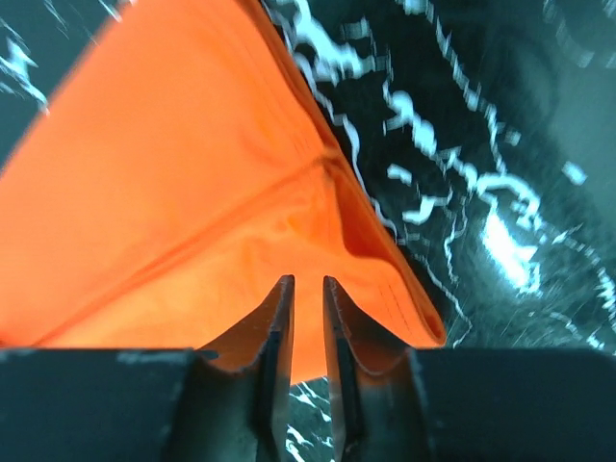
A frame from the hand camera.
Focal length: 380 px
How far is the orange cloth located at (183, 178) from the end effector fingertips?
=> The orange cloth located at (183, 178) sits 0.104 m from the gripper's fingertips.
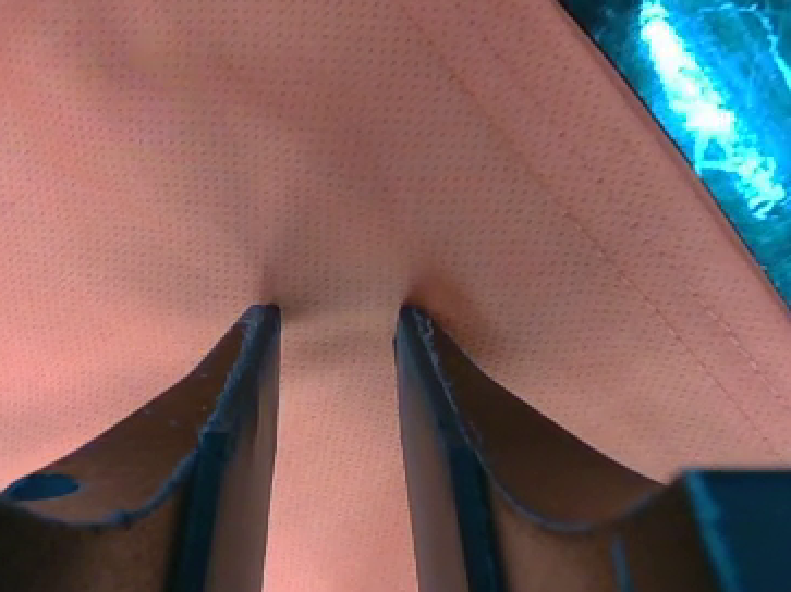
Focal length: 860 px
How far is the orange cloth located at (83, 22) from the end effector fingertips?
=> The orange cloth located at (83, 22) sits 0.065 m from the gripper's fingertips.
